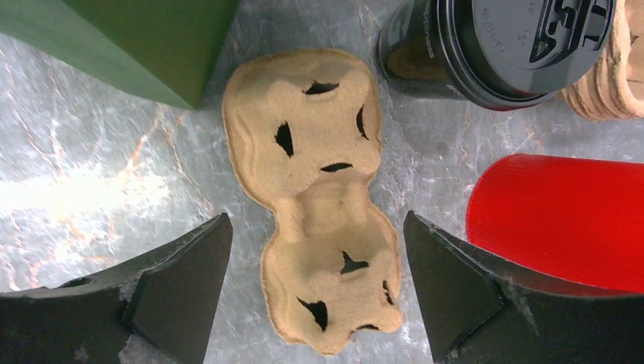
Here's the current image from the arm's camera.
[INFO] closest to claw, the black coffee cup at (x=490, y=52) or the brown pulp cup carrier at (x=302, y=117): The brown pulp cup carrier.
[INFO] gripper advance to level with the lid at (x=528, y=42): 5.9 cm.
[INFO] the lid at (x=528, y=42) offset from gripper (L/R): Right by 9.5 cm.
